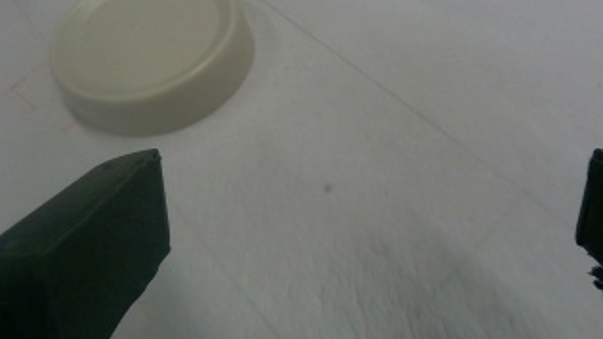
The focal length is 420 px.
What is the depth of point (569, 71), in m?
0.170
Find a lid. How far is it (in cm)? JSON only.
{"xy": [151, 46], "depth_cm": 16.7}
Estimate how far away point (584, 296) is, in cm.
12.5
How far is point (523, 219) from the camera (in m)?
0.139
